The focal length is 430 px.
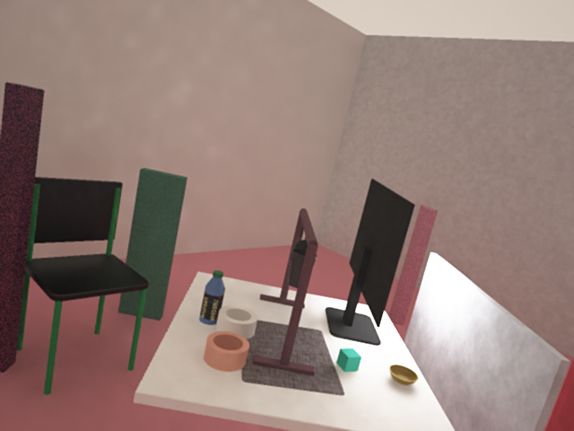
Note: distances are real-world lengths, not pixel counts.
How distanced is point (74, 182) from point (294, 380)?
1517mm

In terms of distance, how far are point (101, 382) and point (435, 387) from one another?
4.813 ft

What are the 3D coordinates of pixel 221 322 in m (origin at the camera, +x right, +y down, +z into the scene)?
(-0.185, 0.300, 1.208)

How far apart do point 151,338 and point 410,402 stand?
1.733 metres

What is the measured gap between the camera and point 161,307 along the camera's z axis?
103.44 inches

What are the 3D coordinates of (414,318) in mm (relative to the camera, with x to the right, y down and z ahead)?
(496, 399, 1674)

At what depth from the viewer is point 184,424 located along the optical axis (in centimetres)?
184.0

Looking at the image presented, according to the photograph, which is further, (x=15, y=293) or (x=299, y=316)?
(x=15, y=293)

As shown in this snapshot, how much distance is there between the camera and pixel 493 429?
42.05 inches

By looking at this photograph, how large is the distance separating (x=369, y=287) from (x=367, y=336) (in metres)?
0.177

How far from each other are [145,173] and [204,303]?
4.692ft

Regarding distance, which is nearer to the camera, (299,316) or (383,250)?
(299,316)

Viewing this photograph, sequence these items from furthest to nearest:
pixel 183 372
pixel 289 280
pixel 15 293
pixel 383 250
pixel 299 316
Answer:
pixel 15 293, pixel 383 250, pixel 289 280, pixel 299 316, pixel 183 372

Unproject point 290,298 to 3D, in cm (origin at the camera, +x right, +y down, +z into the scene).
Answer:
(1.1, 30.3, 157.6)

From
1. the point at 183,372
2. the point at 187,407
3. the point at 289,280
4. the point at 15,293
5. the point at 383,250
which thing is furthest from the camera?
the point at 15,293

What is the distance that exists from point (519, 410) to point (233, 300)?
86.5 cm

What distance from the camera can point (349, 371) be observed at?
116.6 cm

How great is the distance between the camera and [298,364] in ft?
3.679

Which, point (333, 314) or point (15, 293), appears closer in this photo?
point (333, 314)

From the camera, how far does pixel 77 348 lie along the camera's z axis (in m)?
2.188

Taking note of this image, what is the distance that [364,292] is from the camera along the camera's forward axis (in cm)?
136.8

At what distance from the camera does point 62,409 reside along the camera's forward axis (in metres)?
1.770

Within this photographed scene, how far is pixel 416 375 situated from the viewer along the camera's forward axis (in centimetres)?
118.0
